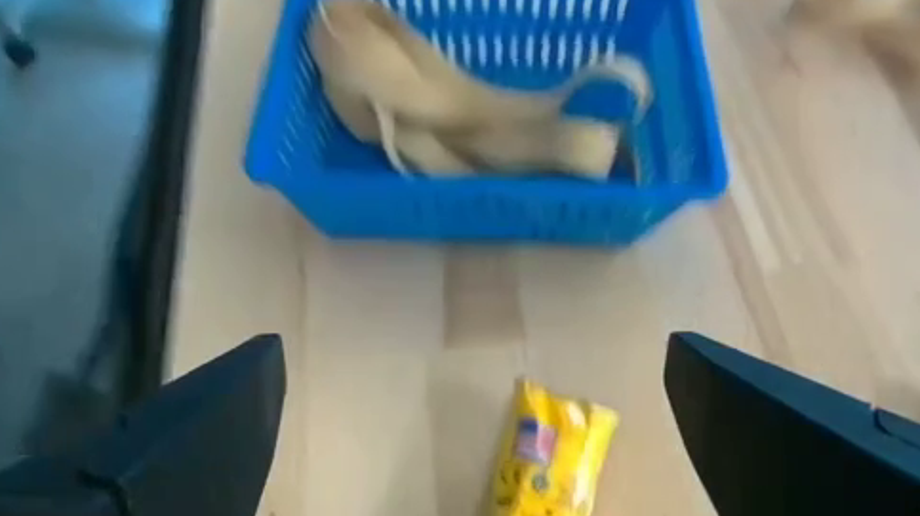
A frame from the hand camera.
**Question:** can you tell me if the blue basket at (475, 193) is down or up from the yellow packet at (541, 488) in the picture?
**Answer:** up

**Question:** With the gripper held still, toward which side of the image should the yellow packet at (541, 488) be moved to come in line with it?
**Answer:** left

